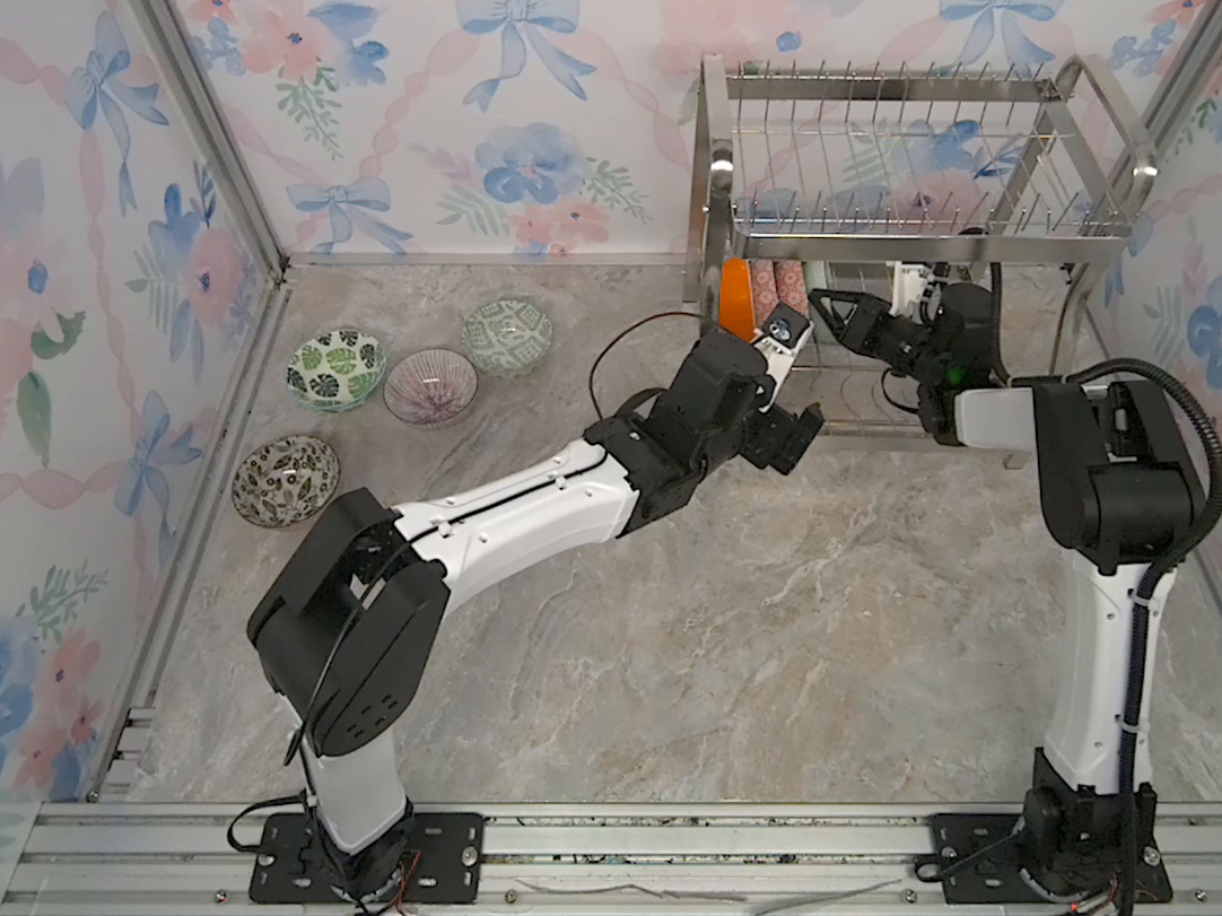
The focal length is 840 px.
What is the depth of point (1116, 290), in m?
1.20
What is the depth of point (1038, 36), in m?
1.01
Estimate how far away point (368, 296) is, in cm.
119.1
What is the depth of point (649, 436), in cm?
66.2
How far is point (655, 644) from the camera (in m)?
0.88
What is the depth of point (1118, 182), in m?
1.14
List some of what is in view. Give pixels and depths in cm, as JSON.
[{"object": "green geometric pattern bowl", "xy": [500, 337], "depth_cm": 111.8}, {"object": "green leaf pattern bowl", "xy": [333, 369], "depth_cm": 108.5}, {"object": "purple glass bowl", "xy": [429, 385], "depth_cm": 106.6}]
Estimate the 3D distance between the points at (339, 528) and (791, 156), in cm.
84.4
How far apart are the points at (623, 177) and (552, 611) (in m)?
0.58
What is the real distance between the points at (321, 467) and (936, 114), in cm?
93.4
